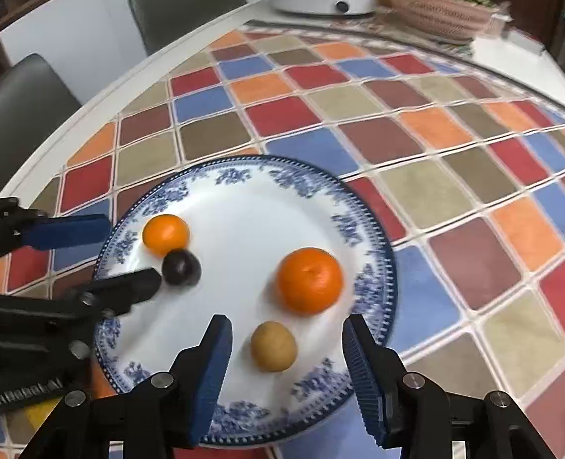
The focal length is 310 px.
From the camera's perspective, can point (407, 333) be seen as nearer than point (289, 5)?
Yes

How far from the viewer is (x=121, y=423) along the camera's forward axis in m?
0.062

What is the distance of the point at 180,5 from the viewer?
0.625m

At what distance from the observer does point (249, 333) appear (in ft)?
0.585

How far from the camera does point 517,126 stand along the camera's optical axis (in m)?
0.297

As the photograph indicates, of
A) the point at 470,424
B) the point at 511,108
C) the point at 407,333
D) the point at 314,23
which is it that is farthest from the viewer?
the point at 314,23

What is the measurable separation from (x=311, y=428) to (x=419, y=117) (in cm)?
31.4

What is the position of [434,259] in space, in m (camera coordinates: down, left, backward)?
(0.021, -0.110, -0.201)

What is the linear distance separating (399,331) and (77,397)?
17.3 centimetres

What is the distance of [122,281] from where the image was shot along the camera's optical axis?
12.3 centimetres

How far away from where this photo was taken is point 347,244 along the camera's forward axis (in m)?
0.203

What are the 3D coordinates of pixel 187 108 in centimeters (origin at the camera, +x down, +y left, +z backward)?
(-14.8, 11.5, -33.9)

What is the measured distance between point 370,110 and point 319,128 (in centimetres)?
6.8

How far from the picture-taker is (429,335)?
0.170m

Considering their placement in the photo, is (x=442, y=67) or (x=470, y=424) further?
(x=442, y=67)

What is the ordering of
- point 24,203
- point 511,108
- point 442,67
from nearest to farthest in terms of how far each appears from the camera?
point 24,203, point 511,108, point 442,67

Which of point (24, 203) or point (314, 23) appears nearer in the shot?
point (24, 203)

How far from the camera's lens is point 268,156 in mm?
251

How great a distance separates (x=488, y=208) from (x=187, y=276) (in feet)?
0.811

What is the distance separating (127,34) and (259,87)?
86.4 centimetres

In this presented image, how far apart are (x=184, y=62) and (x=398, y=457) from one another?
551mm

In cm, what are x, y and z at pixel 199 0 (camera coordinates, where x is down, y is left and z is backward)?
(-63.9, 23.1, -65.4)

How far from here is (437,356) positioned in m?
0.162
